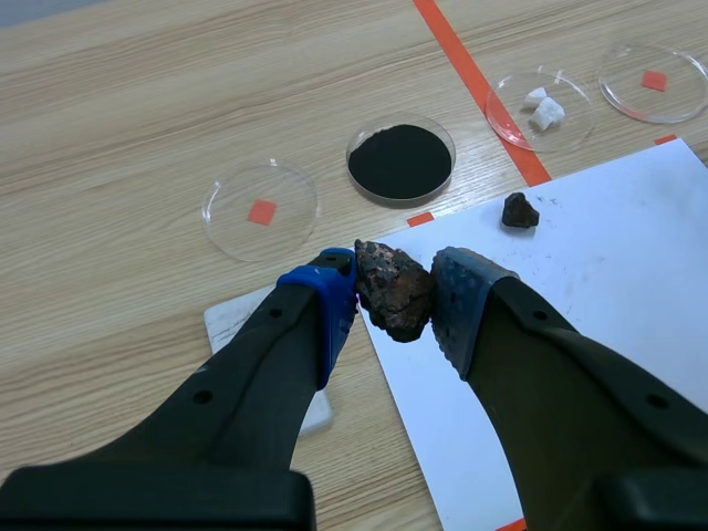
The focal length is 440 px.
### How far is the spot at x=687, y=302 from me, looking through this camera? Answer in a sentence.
I'd estimate 29.7cm.

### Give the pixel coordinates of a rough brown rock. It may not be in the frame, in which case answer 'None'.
x=393, y=300

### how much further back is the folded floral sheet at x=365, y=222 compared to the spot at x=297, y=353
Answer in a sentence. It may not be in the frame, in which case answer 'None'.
None

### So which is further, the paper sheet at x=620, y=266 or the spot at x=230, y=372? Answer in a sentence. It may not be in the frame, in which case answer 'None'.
The paper sheet at x=620, y=266 is further.

